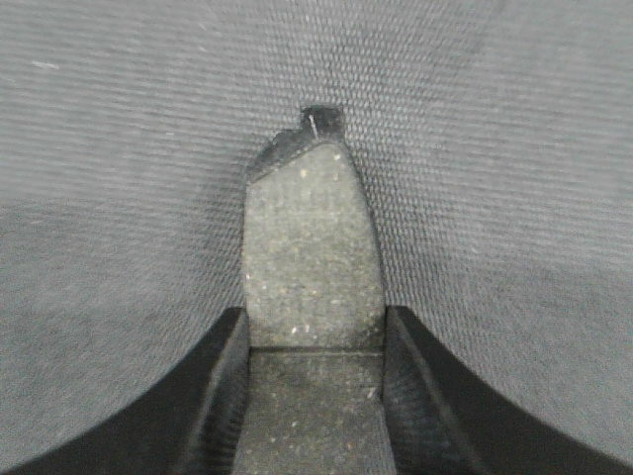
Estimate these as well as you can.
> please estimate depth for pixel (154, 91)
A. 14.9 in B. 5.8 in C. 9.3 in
B
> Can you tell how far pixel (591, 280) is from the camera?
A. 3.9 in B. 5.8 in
B
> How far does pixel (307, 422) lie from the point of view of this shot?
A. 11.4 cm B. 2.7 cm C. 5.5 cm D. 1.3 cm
A
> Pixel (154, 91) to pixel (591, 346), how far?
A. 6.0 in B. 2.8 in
A
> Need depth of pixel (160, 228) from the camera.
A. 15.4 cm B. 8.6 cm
A
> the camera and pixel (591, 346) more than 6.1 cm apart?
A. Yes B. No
A
